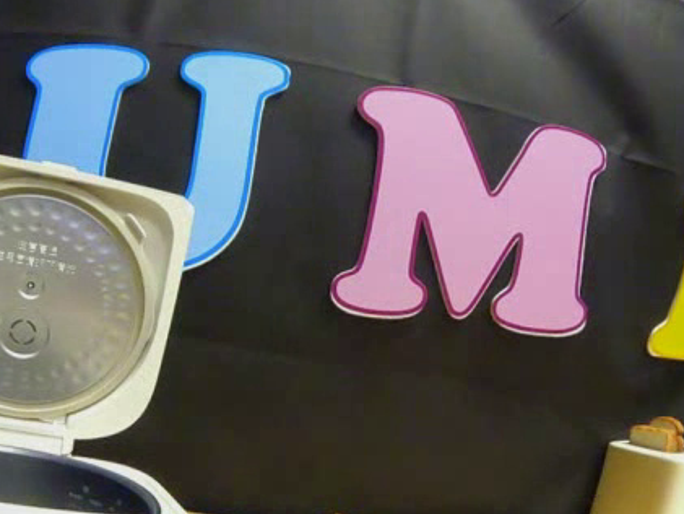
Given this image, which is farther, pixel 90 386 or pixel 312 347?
pixel 312 347

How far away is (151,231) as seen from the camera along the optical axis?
395mm

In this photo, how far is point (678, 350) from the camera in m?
0.667

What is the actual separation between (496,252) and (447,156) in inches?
5.67

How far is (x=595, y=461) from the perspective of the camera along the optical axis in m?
0.661

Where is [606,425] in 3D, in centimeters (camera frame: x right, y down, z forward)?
(40.0, 26.8, 66.0)

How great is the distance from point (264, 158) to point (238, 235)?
0.347ft

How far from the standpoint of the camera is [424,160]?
2.009 feet

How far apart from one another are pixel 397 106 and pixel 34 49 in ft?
1.574

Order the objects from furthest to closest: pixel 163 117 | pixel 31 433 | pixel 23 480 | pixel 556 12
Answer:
pixel 556 12
pixel 163 117
pixel 31 433
pixel 23 480

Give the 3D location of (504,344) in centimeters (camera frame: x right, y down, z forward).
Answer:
(21.1, 12.2, 63.7)

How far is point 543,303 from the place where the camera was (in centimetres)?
63.2

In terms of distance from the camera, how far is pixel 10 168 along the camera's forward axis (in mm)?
320

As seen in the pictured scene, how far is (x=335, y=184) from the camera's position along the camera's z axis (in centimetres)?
59.9

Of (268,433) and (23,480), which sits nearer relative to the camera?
(23,480)

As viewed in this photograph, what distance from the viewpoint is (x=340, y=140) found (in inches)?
23.68

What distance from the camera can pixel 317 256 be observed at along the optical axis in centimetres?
59.5

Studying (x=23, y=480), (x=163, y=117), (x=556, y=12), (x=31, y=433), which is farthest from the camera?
(x=556, y=12)

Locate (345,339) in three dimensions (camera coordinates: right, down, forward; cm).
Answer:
(0.5, 10.9, 60.5)

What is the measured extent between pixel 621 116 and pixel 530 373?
43.4 centimetres

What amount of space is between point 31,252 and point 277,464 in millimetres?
420

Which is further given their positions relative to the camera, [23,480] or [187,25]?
[187,25]

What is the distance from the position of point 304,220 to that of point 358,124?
0.148 m
